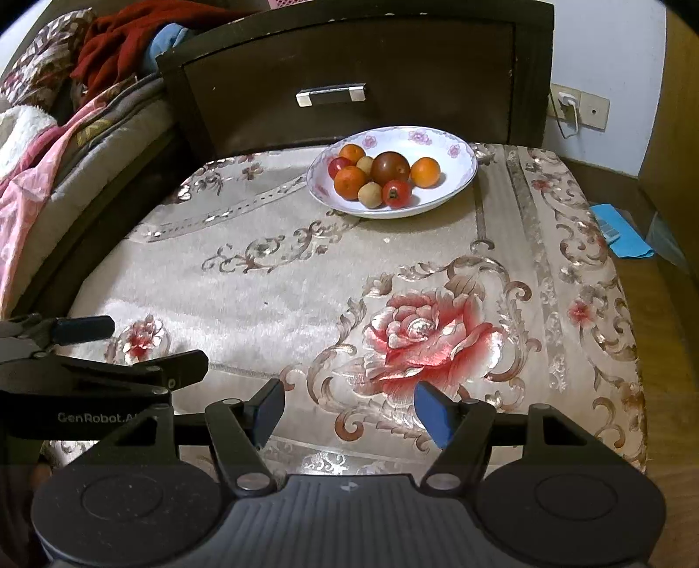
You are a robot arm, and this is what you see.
**Question:** Quick one: depth of the dark red-brown tomato at (390, 167) (centimeters)? Tell me briefly.
**Answer:** Close to 29.9 centimetres.

**Question:** Looking at this photo, what's the depth of the spot at pixel (152, 218) (centimeters)? Tell me briefly.
**Answer:** Looks like 39.7 centimetres.

**Question:** Let me know the depth of the spot at pixel (472, 381). I need it in centimeters. Answer in a sentence.
**Answer:** The depth is 19.9 centimetres.

**Question:** What depth would a depth sensor at the camera report for the spot at pixel (455, 124) (centimeters)? Answer in a sentence.
**Answer:** The camera is 35.0 centimetres from the spot at pixel (455, 124).

**Question:** depth of the white flowered bowl at (452, 159)
I need it in centimeters. Answer in a sentence.
**Answer:** I'd estimate 32.6 centimetres.

